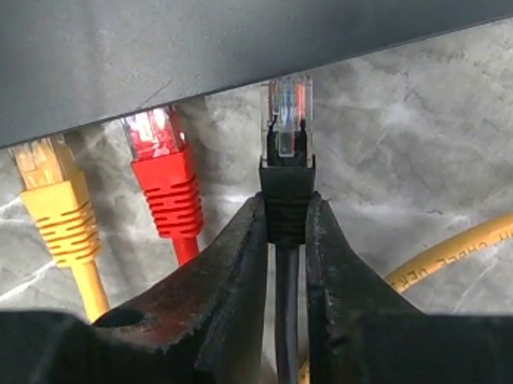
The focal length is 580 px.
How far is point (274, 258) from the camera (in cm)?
16.2
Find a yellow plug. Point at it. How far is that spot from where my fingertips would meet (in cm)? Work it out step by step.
Where the fingertips would meet: at (286, 211), depth ~ 14.9 cm
Yellow plug: at (55, 194), depth ~ 13.9 cm
Forward = object depth - fingertip depth = 13.9 - 14.9 = -1.0 cm
Right of the fingertips ~ -5.5 cm
Down from the fingertips ~ -0.5 cm
Distance = sqrt(forward**2 + right**2 + down**2) = sqrt((-1.0)**2 + (-5.5)**2 + (-0.5)**2) = 5.6 cm
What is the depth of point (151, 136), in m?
0.136
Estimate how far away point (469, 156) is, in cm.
15.5
